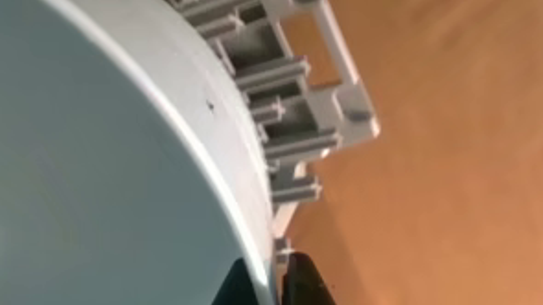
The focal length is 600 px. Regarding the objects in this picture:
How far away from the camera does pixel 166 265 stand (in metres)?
0.138

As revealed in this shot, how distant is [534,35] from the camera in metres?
0.440

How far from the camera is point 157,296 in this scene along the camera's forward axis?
142 mm

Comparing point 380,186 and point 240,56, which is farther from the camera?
point 380,186

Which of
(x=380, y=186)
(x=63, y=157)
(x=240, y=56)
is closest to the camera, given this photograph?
(x=63, y=157)

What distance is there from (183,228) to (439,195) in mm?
452

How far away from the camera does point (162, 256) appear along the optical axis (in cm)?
13.8

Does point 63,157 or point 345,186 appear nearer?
point 63,157

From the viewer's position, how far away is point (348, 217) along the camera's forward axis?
599 millimetres

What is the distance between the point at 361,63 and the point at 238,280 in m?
0.431

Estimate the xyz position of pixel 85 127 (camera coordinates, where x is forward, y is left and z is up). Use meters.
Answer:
(0.127, 0.040, 0.005)

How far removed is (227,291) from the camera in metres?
0.082

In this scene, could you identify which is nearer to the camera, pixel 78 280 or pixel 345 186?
pixel 78 280

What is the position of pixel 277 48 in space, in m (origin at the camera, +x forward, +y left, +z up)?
(0.406, -0.004, 0.072)

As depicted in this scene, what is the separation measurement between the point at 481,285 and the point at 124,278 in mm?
520

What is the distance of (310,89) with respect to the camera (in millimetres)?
430

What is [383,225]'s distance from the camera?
0.590m

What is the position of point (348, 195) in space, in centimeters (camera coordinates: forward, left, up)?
(58.3, -7.4, -4.0)

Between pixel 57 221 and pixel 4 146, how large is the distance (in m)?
0.022

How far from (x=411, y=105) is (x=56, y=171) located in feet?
1.340

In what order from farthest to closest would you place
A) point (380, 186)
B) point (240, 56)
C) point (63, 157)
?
point (380, 186) > point (240, 56) > point (63, 157)

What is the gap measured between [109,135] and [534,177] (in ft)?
1.515

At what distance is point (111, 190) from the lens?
0.443 feet
